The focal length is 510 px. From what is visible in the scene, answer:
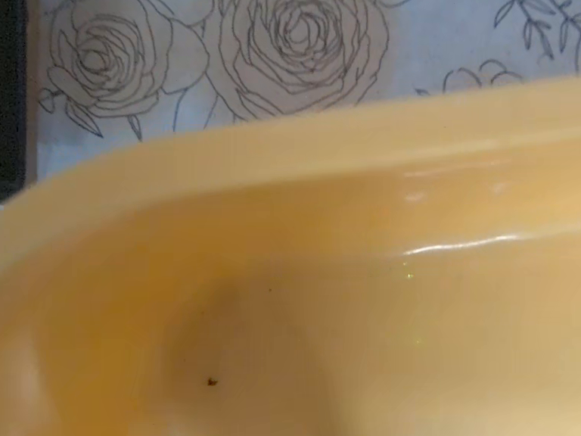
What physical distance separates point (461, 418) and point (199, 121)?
0.274 feet

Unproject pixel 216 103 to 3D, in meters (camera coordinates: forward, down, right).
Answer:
(0.114, -0.022, -0.015)

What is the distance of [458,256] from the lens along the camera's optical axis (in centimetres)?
10.8

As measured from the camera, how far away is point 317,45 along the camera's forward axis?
0.113 m

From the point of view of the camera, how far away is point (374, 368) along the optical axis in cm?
10.9

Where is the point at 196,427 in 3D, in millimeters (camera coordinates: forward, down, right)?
(112, 44, -21)

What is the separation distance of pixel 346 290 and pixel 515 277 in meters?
0.037

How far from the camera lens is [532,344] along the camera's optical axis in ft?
0.347

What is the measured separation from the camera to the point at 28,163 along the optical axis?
0.116 metres

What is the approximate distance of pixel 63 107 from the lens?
11.6 centimetres

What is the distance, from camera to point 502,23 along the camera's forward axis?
0.110m

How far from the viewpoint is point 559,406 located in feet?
0.346

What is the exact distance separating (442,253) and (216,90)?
0.191 ft

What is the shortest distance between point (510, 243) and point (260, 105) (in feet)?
0.198

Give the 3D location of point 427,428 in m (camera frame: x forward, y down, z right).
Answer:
(0.108, 0.044, 0.031)

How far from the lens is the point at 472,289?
0.107 m
